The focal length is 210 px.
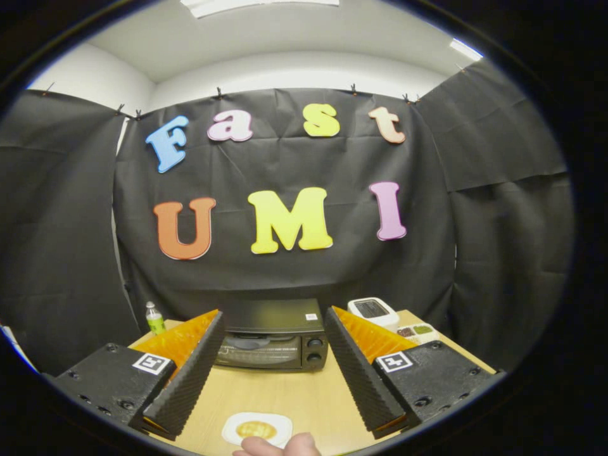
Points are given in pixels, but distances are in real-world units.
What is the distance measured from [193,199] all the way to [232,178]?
210 mm

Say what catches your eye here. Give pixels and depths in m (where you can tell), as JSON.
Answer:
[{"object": "small white plate", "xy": [230, 427]}, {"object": "green bottle", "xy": [155, 318], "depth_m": 0.494}, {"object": "small tray", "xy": [415, 331], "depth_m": 0.577}, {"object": "toaster oven", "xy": [273, 342], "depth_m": 0.432}]

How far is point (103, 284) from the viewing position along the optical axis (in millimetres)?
562

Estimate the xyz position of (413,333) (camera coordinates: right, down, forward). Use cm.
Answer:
(40.5, 41.3, 56.7)

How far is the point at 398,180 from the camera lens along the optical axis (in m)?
0.934

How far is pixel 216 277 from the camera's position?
0.794 m

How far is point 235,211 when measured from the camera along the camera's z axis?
86.7 centimetres

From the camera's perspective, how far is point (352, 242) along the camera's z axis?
2.900 ft

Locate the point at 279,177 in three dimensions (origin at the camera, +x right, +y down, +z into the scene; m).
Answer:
(-0.107, -0.266, 0.922)

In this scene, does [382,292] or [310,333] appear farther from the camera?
[382,292]

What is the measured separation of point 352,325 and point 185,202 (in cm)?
94.4

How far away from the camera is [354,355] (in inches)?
3.23

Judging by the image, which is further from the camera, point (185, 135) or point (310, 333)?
point (185, 135)

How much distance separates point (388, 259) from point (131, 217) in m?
1.258

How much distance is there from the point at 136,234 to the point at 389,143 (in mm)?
1404

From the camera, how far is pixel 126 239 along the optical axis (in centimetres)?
73.5

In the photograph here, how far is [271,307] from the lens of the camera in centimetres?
58.3

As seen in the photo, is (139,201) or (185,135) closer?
(139,201)
